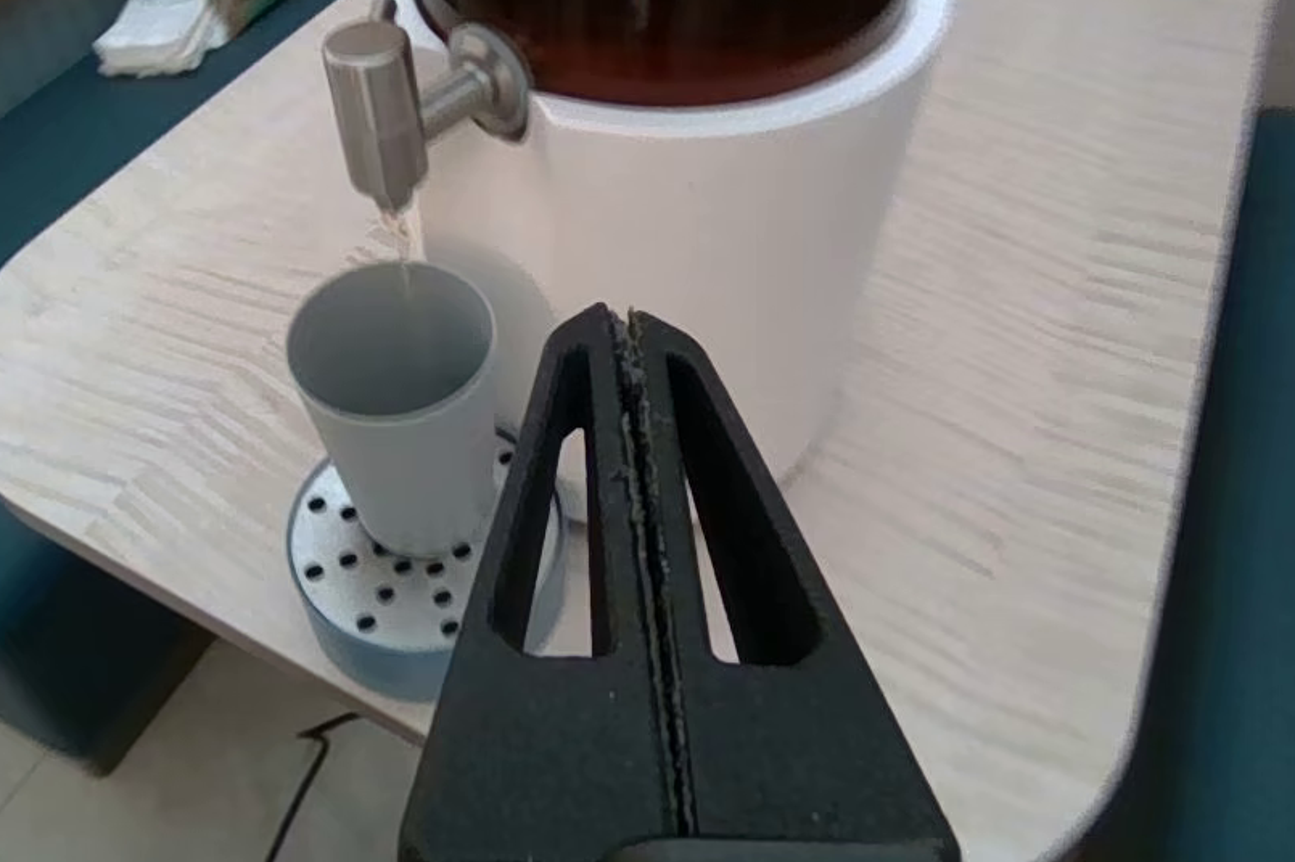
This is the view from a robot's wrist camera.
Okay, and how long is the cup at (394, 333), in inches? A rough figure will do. Approx. 5 inches.
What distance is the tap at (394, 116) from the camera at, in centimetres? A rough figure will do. Approx. 30 centimetres.
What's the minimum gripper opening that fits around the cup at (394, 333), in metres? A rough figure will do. Approx. 0.07 metres.
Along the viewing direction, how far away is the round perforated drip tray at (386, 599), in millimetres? Approx. 428 millimetres.
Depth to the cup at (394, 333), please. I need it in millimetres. Approx. 404 millimetres.
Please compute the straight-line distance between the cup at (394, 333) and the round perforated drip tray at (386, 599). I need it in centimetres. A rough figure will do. Approx. 11 centimetres.
